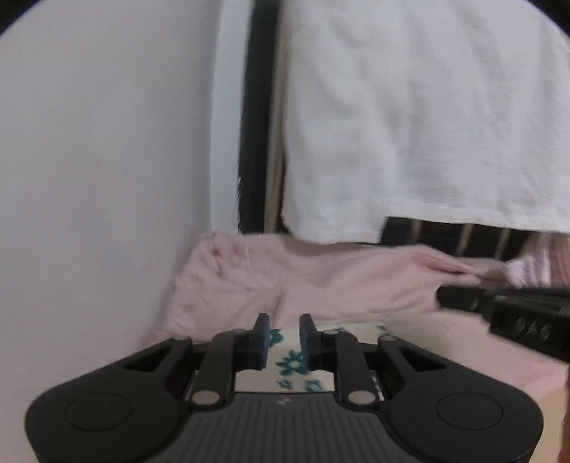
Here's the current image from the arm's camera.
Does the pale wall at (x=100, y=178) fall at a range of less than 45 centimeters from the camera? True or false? True.
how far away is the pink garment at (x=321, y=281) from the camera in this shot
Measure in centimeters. 34.5 centimeters or so.
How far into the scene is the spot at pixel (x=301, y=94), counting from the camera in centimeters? About 26.9 centimeters from the camera.
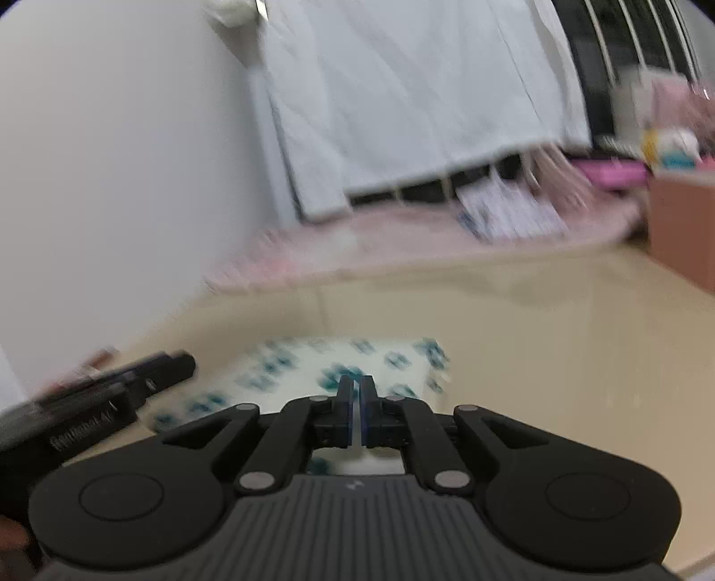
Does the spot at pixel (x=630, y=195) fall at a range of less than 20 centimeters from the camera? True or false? False.
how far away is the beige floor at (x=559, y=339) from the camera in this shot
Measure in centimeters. 26.4 centimeters or so.
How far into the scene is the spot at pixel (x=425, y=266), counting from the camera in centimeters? About 53.1 centimeters from the camera.
